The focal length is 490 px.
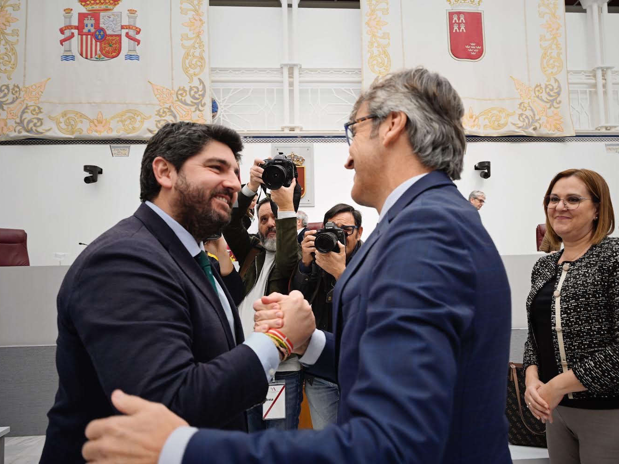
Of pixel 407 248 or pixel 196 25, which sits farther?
pixel 196 25

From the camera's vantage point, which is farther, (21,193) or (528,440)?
(21,193)

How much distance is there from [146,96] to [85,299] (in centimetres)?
624

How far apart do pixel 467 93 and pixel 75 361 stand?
678cm

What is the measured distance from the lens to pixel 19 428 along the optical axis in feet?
12.6

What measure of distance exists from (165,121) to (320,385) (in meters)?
5.18

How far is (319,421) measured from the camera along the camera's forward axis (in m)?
2.33

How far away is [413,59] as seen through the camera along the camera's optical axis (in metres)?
6.75

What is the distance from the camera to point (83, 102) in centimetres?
655

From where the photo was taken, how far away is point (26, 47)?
6.52 metres

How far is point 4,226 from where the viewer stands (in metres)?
6.65

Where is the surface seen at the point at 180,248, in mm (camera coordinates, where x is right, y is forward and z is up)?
(-301, 1142, -37)

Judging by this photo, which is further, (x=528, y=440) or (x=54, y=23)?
(x=54, y=23)

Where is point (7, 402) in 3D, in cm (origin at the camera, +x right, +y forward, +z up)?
(-235, 384, -133)

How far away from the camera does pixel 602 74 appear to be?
25.0 ft

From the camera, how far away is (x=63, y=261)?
6.18 meters

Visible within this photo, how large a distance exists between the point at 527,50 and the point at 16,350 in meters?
7.18

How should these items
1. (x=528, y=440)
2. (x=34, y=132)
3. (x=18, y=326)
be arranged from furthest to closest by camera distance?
1. (x=34, y=132)
2. (x=18, y=326)
3. (x=528, y=440)

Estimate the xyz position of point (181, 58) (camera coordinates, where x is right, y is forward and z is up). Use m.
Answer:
(-1.74, 6.67, 2.37)

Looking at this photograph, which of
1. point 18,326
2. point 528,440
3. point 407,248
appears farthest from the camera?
point 18,326

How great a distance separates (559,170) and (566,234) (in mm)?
5969

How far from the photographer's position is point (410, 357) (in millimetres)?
637

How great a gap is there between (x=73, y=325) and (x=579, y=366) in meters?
1.53
